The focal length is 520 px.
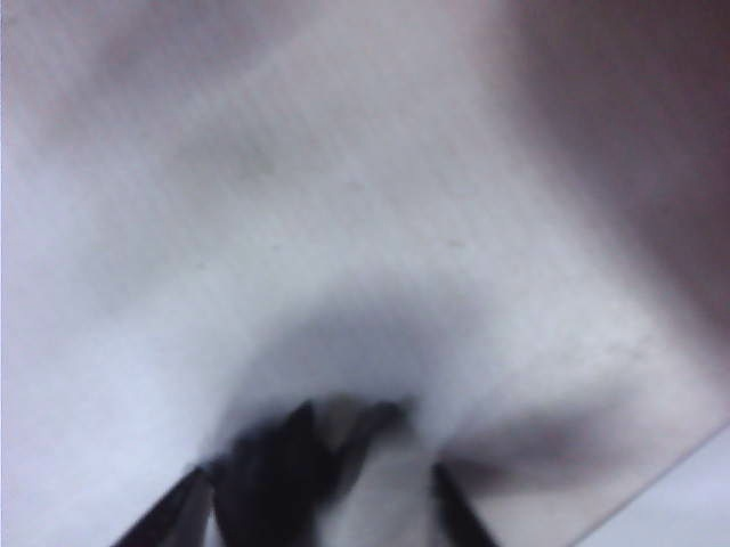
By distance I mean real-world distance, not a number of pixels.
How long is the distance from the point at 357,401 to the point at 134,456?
47mm

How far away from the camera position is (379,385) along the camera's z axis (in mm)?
98

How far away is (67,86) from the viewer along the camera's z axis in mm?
90

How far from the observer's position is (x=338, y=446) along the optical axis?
0.101m

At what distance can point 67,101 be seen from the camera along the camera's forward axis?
0.298 feet

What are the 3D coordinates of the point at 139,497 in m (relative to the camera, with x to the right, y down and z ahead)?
(-0.047, 0.046, 0.106)

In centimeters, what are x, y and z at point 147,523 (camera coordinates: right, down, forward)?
(-3.4, 3.8, 7.8)

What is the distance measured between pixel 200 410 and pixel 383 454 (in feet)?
0.120

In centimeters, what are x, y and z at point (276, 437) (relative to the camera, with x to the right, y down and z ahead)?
(-1.8, 3.2, 10.1)

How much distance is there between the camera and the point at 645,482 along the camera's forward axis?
0.099m

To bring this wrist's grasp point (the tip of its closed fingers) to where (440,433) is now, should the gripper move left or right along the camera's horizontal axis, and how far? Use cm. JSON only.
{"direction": "right", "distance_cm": 2.2}

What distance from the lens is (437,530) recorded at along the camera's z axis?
94mm

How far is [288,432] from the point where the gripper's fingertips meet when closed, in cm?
1.1

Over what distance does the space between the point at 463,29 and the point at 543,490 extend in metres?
0.085

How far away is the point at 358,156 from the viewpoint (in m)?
0.090

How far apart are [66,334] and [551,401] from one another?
0.092 meters

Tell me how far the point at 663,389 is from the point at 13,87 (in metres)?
0.128

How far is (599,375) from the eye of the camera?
95mm

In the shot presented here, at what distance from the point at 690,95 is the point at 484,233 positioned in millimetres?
39

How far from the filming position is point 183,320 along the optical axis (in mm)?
98

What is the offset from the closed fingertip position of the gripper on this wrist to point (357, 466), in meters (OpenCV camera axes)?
(0.006, 0.001, 0.006)
